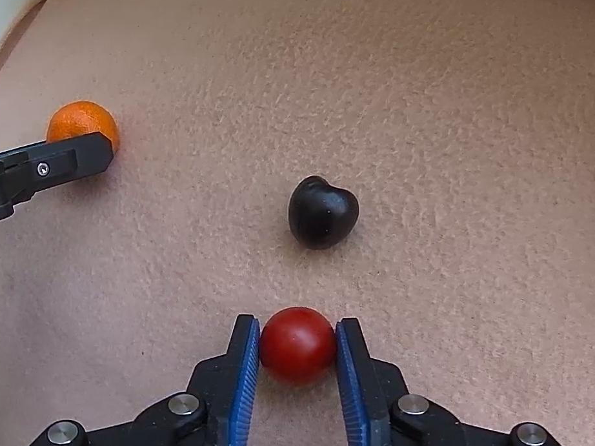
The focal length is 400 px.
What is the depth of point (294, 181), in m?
0.150
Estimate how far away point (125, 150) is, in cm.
18.0
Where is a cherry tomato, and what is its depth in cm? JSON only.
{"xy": [296, 354], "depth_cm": 11.0}
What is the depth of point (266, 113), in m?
0.162
